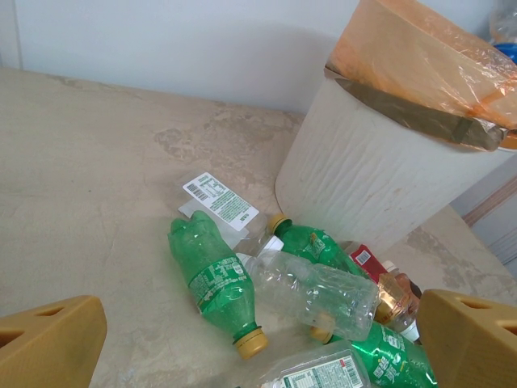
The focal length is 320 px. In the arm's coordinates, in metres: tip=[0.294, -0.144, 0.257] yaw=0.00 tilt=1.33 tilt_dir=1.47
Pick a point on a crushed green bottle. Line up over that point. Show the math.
Crushed green bottle: at (213, 279)
Spot straight below the gripper: below the picture
Offset right in the picture ≈ 0.028 m
Offset up in the picture ≈ 0.127 m
Picture right, in the arm's axes = (cos(yaw), sin(yaw)) = (cos(0.00), sin(0.00)) = (1.000, 0.000)
Picture up, in the arm's axes = (-sin(yaw), cos(yaw)) = (0.000, 1.000)
Move = offset right × picture right + offset up × picture up = 0.028 × (1.000, 0.000) + 0.127 × (0.000, 1.000) = (0.028, 0.127) m
New position = tip + move = (0.294, -0.144) + (0.028, 0.127) = (0.322, -0.017) m
Length of the move = √(0.028² + 0.127²) = 0.130 m
Lined up before the move (within 0.02 m)? 0.130 ≥ 0.02, so no
